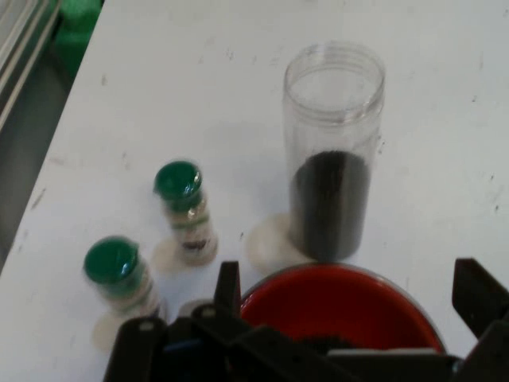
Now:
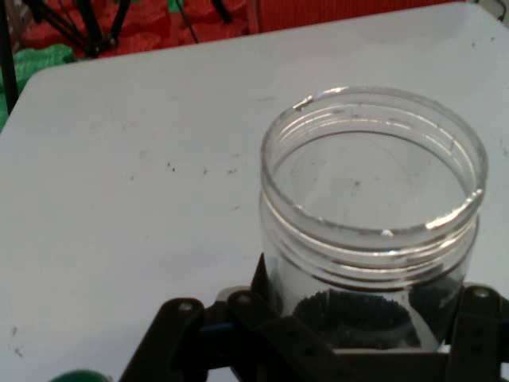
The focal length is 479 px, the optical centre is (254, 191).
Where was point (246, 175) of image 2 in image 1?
[283, 68]
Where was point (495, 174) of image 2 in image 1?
[466, 84]
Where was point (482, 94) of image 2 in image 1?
[480, 18]
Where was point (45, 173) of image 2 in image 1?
[136, 52]
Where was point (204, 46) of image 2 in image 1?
out of view
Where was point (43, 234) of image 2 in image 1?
[138, 96]
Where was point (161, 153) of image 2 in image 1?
[222, 44]
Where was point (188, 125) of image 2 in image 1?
[244, 23]
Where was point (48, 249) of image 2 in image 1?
[142, 107]
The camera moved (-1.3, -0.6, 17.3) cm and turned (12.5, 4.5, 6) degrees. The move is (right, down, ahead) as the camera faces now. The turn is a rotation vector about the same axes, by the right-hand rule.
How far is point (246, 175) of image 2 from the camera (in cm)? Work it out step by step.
Match in image 1: (283, 68)
Lens distortion: small
Corrected for the turn = (283, 68) rotated by (-12.5, -4.5, -6) degrees = (238, 175)
Shift in x = 238 - 246 = -8 px, too small to triangulate
Depth ~ 43.9 cm
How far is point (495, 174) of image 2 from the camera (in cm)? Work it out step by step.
Match in image 1: (466, 84)
Lens distortion: small
Corrected for the turn = (466, 84) rotated by (-12.5, -4.5, -6) degrees = (411, 173)
Shift in x = 411 - 495 = -84 px
Pixels from centre = 411 - 254 = 157 px
Depth = (focal length * move right - pixels from centre * move ahead) / shift = (479 * (-1.3) - 157 * 17.3) / (-84) = (-622.7 - 2716.1) / (-84) = -3338.8 / (-84) = 39.7 cm
